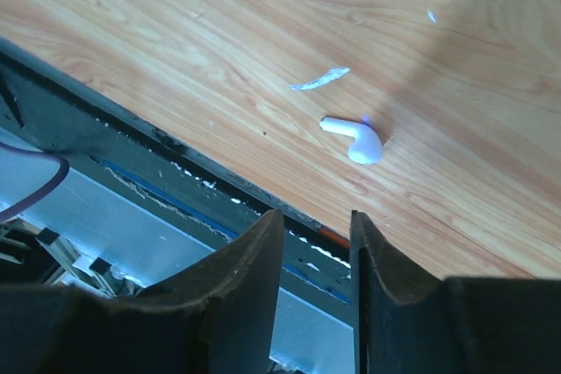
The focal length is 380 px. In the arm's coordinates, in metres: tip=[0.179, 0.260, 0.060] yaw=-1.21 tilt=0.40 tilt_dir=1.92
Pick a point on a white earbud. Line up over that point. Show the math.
White earbud: at (365, 150)
Spot straight below the gripper: (348, 150)
Gap right in the image ≈ 0.009 m
Gap up in the image ≈ 0.003 m
Image right, in the arm's axes = (cos(yaw), sin(yaw)) = (cos(-1.21), sin(-1.21)) = (0.353, -0.936)
Image up, in the arm's axes = (-sin(yaw), cos(yaw)) = (0.936, 0.353)
Move = gap right · image right + gap up · image up = 0.009 · (0.353, -0.936) + 0.003 · (0.936, 0.353) = (0.006, -0.007) m
Target = tip + move = (0.179, 0.260) + (0.006, -0.007) = (0.185, 0.253) m
Distance to move = √(0.006² + (-0.007)²) = 0.009 m
Lined up before the move (within 0.02 m)? 0.009 < 0.02, so yes
